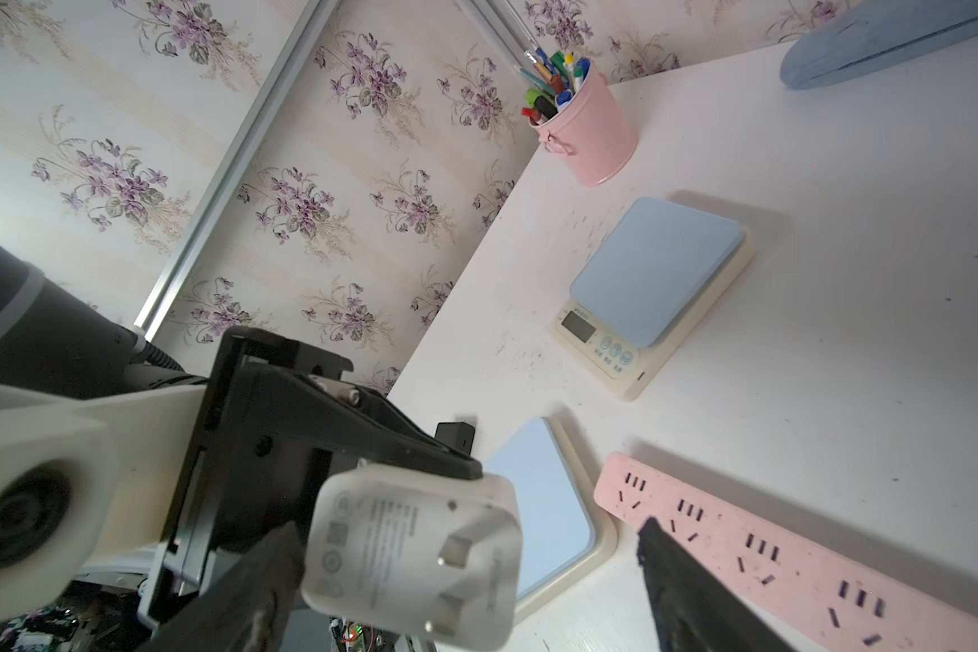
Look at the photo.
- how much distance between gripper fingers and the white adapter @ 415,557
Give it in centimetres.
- The fingertips are 1.4 centimetres from the white adapter @ 415,557.
